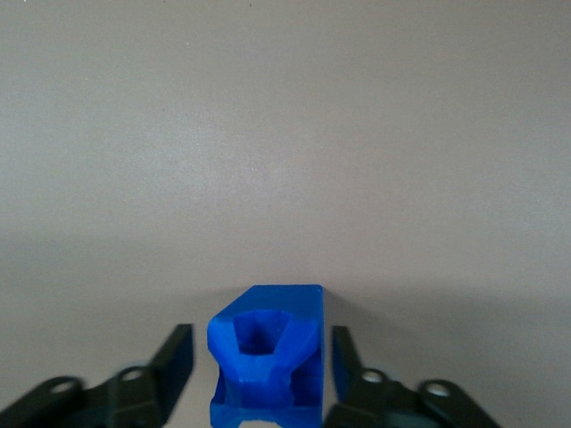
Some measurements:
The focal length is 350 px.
How far into the scene is pixel (406, 128), counting from the camera? Approximately 8.3 inches.
Pixel (464, 351) — depth? Pixel (464, 351) sits about 8.0 inches away.
Does the camera see pixel (521, 159) at a greater distance than pixel (54, 380)? Return a boolean. True
I'm checking: pixel (117, 81) further than 13 inches from the camera? Return a boolean. False
Find the depth of pixel (320, 287). Estimated at 8.1 inches.
